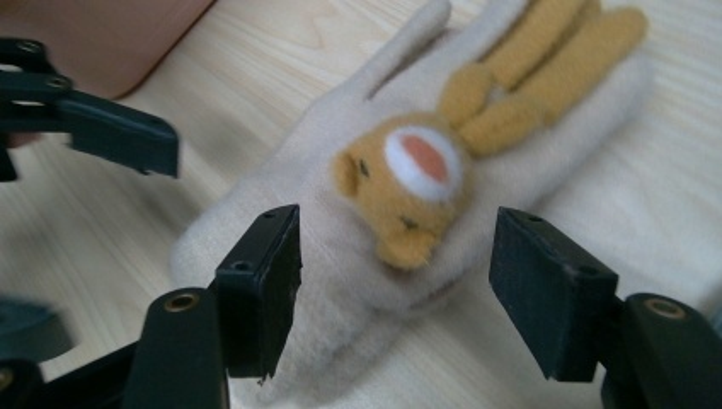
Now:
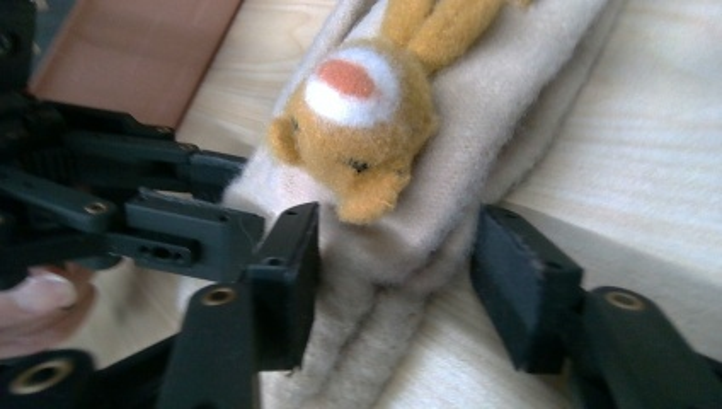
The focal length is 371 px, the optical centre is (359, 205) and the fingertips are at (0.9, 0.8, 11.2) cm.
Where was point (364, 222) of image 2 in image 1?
[401, 268]
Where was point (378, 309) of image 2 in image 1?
[367, 324]
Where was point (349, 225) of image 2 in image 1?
[383, 264]
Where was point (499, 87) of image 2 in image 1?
[515, 189]
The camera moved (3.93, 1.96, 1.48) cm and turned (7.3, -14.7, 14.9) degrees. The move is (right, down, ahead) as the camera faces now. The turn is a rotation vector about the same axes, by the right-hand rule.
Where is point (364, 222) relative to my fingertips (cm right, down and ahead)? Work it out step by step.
In image 1: (401, 268)
Lens distortion: small
With the camera's turn undone = (401, 268) rotated by (-7.3, 14.7, -14.9) degrees = (528, 297)
Disparity in x = 528 - 364 = 164 px
Pixels from centre = 528 - 359 = 169 px
Depth = (focal length * move right - pixels from centre * move ahead) / disparity = (371 * 3.93 - 169 * 1.48) / 164 = (1458.03 - 250.12) / 164 = 1207.91 / 164 = 7.4 cm
Right of the camera = (x - centre x) * depth / focal length = (364 - 359) * 7.4 / 371 = 0.1 cm
Down from the camera = (y - centre y) * depth / focal length = (222 - 205) * 7.4 / 371 = 0.3 cm
From the fingertips = (right, down, depth) - fingertips = (0.1, 0.3, 7.4) - (0.9, 0.8, 11.2) = (-0.8, -0.5, -3.8) cm
Would closing now pinch that exact spot? maybe
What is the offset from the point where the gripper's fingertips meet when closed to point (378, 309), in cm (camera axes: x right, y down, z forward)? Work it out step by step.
In image 1: (367, 324)
Lens distortion: small
With the camera's turn undone = (367, 324) rotated by (-7.3, 14.7, -14.9) degrees = (508, 366)
Disparity in x = 508 - 378 = 130 px
Pixels from centre = 508 - 359 = 149 px
Depth = (focal length * move right - pixels from centre * move ahead) / disparity = (371 * 3.93 - 149 * 1.48) / 130 = (1458.03 - 220.52) / 130 = 1237.51 / 130 = 9.5 cm
Right of the camera = (x - centre x) * depth / focal length = (378 - 359) * 9.5 / 371 = 0.5 cm
Down from the camera = (y - centre y) * depth / focal length = (309 - 205) * 9.5 / 371 = 2.7 cm
From the fingertips = (right, down, depth) - fingertips = (0.5, 2.7, 9.5) - (0.9, 0.8, 11.2) = (-0.4, 1.9, -1.7) cm
Would closing now pinch that exact spot? maybe
